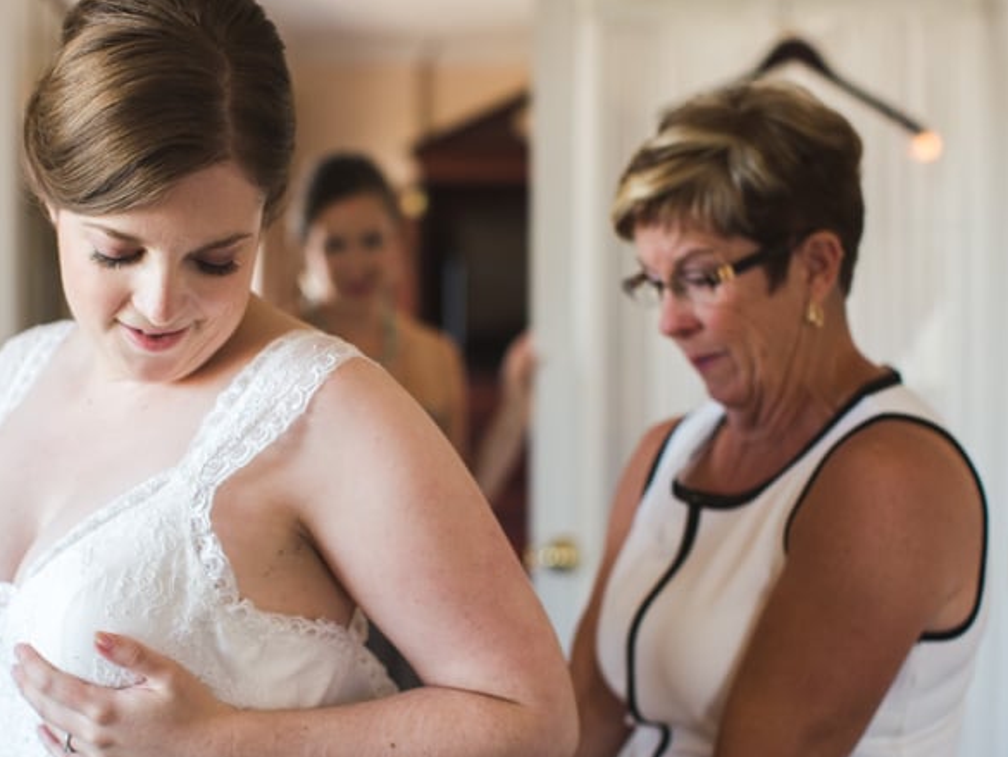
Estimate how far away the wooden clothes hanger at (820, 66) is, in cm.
244.9
